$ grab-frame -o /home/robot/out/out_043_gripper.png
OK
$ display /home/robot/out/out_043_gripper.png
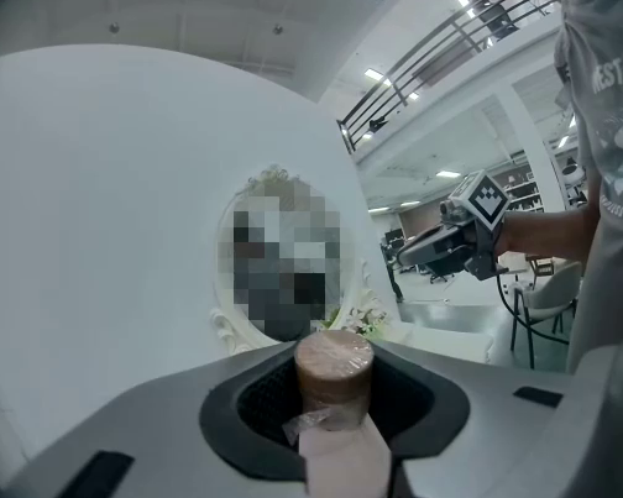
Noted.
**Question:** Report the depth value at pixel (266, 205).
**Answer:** about 0.649 m

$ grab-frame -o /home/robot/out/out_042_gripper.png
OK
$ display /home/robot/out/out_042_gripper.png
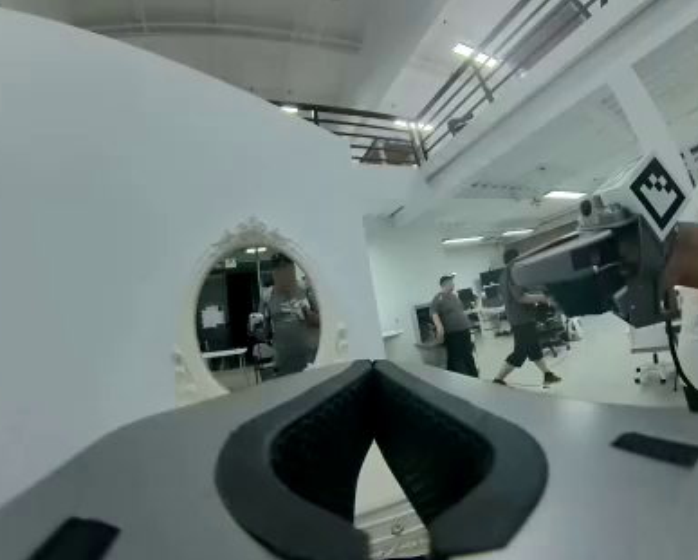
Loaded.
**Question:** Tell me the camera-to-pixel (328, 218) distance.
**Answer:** about 1.100 m

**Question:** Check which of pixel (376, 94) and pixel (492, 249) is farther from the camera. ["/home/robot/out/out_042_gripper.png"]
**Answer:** pixel (492, 249)

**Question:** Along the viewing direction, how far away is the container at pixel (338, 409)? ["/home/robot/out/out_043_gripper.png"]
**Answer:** about 0.085 m

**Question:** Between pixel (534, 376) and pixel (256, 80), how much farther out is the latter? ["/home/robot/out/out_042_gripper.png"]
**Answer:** about 0.974 m

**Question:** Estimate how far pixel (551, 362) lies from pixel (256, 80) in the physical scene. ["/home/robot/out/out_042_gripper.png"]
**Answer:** about 7.058 m

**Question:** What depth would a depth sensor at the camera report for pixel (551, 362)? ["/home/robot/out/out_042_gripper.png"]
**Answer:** about 3.489 m

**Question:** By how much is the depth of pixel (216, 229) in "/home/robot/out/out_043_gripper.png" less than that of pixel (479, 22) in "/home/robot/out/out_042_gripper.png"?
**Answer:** 2.126 m

